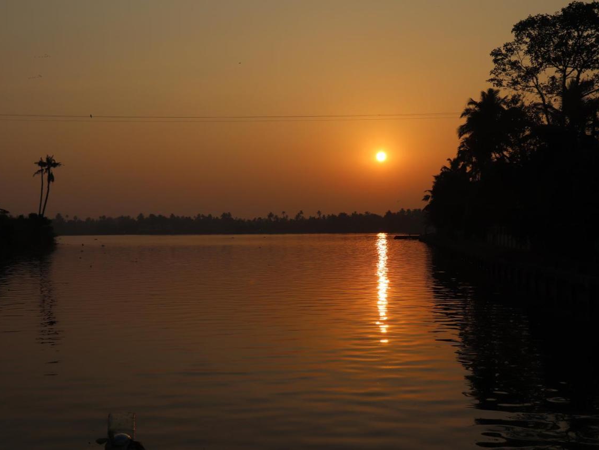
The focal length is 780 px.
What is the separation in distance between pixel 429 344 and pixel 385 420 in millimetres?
10326

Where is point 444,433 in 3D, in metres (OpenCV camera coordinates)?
(2.56, 3.67, 13.66)

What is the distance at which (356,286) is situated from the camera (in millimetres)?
49832

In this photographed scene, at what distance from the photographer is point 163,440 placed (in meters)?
13.3

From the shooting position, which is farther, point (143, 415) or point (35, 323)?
point (35, 323)

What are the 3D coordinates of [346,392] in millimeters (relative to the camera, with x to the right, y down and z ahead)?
(1054, 3711, 17238)

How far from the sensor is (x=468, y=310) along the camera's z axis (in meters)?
35.3

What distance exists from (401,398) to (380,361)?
4954 millimetres

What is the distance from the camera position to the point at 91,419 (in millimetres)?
15028

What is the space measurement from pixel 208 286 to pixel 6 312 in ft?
52.7

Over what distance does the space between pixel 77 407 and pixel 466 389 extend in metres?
8.47

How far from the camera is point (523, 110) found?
60.9m

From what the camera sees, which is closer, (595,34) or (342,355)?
(342,355)

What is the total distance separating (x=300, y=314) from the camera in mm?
33752

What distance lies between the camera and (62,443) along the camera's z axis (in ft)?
43.7

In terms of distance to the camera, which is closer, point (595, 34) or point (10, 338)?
point (10, 338)

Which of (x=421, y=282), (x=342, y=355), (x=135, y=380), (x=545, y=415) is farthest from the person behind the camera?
(x=421, y=282)

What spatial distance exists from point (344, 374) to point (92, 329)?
13.0 metres

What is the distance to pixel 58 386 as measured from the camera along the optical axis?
1831 cm

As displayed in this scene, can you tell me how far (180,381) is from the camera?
1880cm

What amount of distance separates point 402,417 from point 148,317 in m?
19.5

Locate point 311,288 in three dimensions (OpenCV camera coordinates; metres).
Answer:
(0.75, 3.92, 47.78)

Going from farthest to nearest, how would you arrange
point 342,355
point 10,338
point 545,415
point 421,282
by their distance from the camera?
point 421,282 > point 10,338 > point 342,355 > point 545,415
